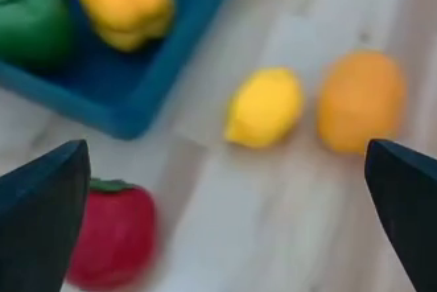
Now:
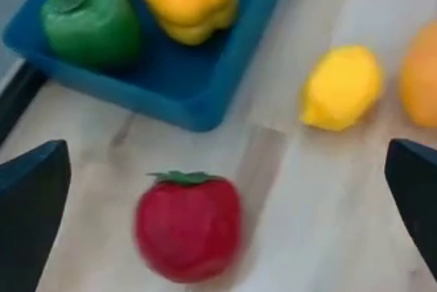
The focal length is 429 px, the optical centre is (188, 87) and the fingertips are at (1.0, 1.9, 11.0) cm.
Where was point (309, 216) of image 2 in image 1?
[223, 229]
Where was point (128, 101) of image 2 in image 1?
[52, 102]
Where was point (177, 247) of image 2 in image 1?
[88, 256]
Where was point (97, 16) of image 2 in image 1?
[28, 12]
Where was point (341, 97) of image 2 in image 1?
[263, 116]
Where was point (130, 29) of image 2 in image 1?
[61, 29]
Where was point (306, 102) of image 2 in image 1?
[230, 119]
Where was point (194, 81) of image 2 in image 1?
[123, 88]
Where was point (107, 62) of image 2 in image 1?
[34, 60]
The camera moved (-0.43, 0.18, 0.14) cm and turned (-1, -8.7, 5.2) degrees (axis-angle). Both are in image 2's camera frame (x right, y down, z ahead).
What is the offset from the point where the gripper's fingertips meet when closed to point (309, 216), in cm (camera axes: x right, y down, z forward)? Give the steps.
In image 1: (223, 229)
Lens distortion: small
Without the rotation = (223, 229) rotated by (1, 8.7, -5.2) degrees = (302, 218)
Disparity in x = 302 - 309 = -7 px, too small to triangulate
Depth by eye: about 28.2 cm
Right of the camera = (x - centre x) * depth / focal length = (309 - 188) * 28.2 / 429 = 8.0 cm
Down from the camera = (y - centre y) * depth / focal length = (216 - 87) * 28.2 / 429 = 8.5 cm
Offset = (right, down, depth) - fingertips = (8.0, 8.5, 28.2) - (1.0, 1.9, 11.0) = (7.0, 6.6, 17.2) cm
Between the fingers? no
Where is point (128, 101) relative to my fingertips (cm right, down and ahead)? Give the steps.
In image 1: (52, 102)
Lens distortion: small
Without the rotation = (52, 102) rotated by (1, 8.7, -5.2) degrees = (122, 103)
Disparity in x = 122 - 128 = -6 px, too small to triangulate
Depth by eye: about 32.4 cm
Right of the camera = (x - centre x) * depth / focal length = (128 - 188) * 32.4 / 429 = -4.5 cm
Down from the camera = (y - centre y) * depth / focal length = (101 - 87) * 32.4 / 429 = 1.1 cm
Offset = (right, down, depth) - fingertips = (-4.5, 1.1, 32.4) - (1.0, 1.9, 11.0) = (-5.5, -0.8, 21.4) cm
Between the fingers? no
